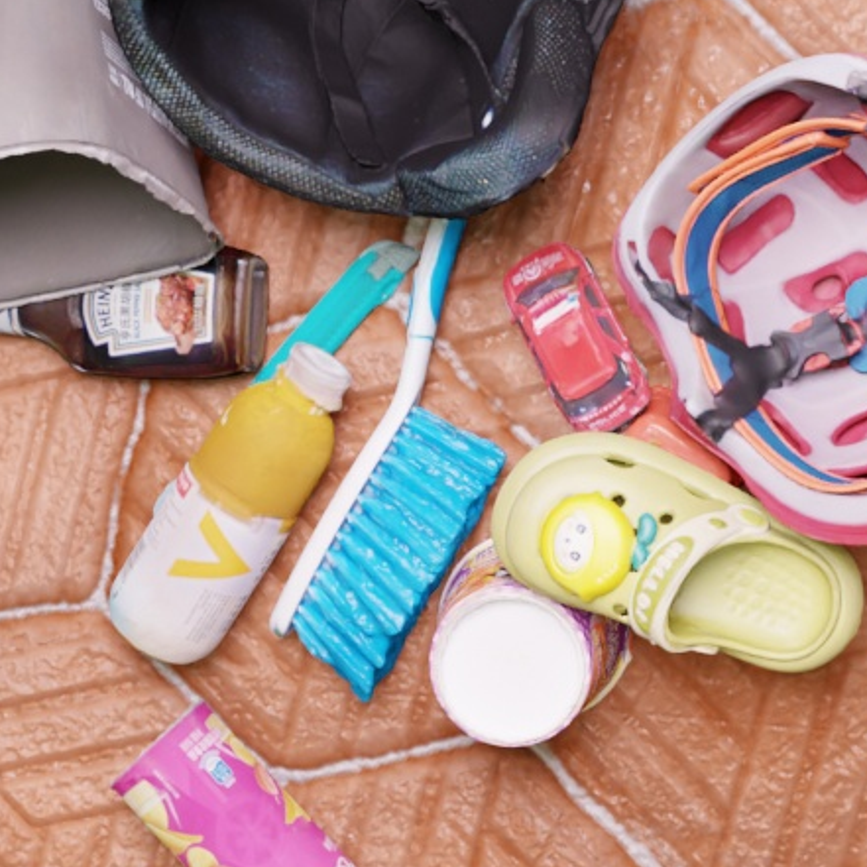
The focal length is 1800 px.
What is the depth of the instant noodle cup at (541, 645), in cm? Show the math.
Endpoints: (448, 574), (617, 683)
Actual span ~ 10.8 cm
Span in pixels = sqrt((617 - 448)**2 + (683 - 574)**2) = 201 px
Distance from the camera = focal length * actual span / span in pixels = 1800 * 10.8 / 201 = 96.7 cm
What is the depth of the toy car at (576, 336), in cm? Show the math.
Endpoints: (530, 254), (621, 429)
Actual span ~ 10.4 cm
Span in pixels = sqrt((621 - 530)**2 + (429 - 254)**2) = 197 px
Distance from the camera = focal length * actual span / span in pixels = 1800 * 10.4 / 197 = 95.0 cm
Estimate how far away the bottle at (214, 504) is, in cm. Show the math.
Endpoints: (323, 349), (142, 651)
Actual span ~ 19.3 cm
Span in pixels = sqrt((323 - 142)**2 + (651 - 349)**2) = 352 px
Distance from the camera = focal length * actual span / span in pixels = 1800 * 19.3 / 352 = 98.7 cm
